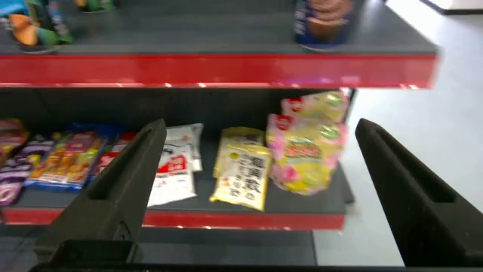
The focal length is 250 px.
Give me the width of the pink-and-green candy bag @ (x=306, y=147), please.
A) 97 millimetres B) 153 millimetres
B

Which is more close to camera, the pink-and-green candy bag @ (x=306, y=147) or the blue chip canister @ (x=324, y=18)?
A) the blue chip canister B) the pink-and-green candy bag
A

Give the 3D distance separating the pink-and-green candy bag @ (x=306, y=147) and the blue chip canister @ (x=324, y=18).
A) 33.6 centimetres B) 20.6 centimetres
A

